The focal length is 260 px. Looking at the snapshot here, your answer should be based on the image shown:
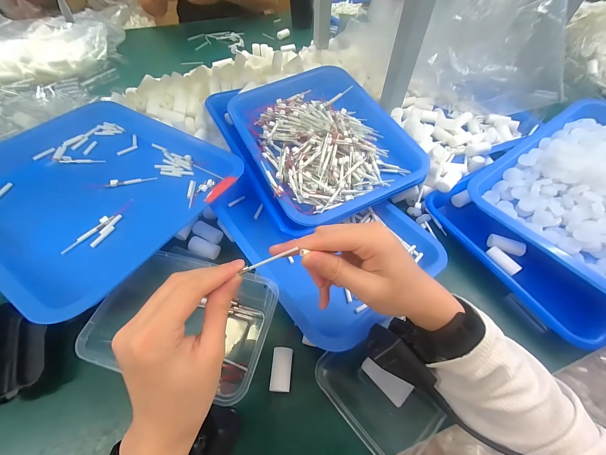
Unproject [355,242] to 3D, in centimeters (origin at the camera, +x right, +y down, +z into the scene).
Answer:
(3.9, 1.1, 19.2)

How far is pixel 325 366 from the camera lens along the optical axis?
282mm

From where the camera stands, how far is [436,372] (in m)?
0.242

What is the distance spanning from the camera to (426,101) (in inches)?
21.82

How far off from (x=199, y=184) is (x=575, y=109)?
0.608 metres

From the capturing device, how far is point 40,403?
0.877 ft

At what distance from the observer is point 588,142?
38.5 cm

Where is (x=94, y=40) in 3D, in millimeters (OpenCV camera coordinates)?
(-526, -471, 651)

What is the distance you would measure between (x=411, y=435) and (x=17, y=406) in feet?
1.304

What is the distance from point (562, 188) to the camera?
1.189 ft

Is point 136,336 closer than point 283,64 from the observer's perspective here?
Yes

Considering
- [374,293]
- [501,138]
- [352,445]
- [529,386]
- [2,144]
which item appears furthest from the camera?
[501,138]

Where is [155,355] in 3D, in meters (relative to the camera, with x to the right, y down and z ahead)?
(-0.083, 0.073, 0.146)

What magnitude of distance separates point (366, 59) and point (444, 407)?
61.7cm

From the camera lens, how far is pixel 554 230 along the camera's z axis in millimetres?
337

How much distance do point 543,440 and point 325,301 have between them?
203mm

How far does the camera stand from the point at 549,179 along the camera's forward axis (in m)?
0.365

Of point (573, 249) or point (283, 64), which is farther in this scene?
point (283, 64)

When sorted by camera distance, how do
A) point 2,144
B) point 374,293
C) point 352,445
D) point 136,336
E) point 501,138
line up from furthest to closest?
point 501,138
point 2,144
point 352,445
point 374,293
point 136,336

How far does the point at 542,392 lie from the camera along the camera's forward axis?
8.30 inches

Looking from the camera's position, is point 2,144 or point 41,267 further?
point 2,144

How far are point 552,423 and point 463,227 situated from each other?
0.264 metres

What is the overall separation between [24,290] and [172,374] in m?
0.202
